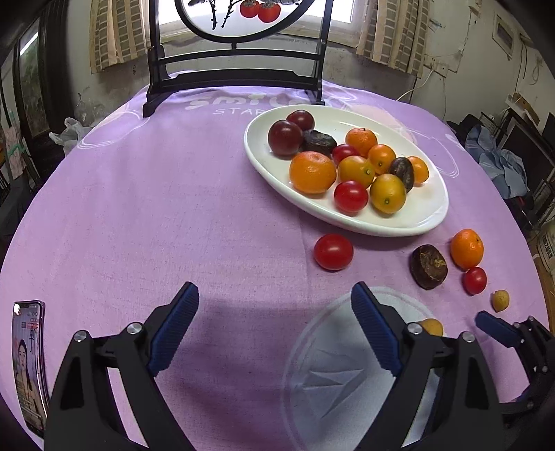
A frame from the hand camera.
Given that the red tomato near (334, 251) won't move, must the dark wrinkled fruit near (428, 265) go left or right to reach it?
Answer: left
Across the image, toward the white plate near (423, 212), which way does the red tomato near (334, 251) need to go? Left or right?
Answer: right
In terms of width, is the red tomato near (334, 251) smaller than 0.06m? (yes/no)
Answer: Yes.
